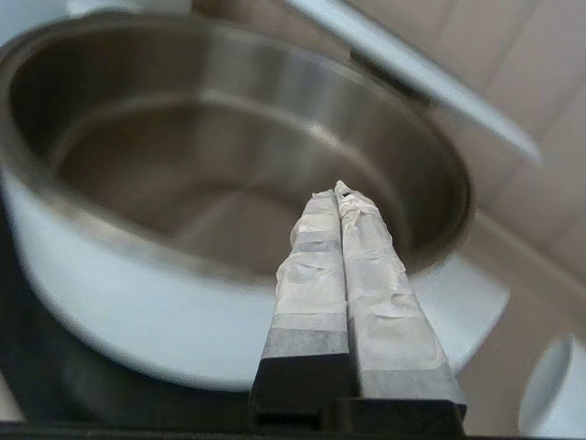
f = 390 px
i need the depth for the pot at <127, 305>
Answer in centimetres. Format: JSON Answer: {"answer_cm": 19.2}
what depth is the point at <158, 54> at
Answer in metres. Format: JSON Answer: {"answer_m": 0.370}
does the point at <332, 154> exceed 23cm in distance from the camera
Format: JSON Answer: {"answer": true}
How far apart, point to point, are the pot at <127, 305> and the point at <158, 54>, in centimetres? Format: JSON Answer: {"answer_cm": 26.9}
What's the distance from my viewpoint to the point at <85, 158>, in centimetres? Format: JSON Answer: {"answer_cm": 31.6}
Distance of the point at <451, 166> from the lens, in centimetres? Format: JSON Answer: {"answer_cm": 29.6}
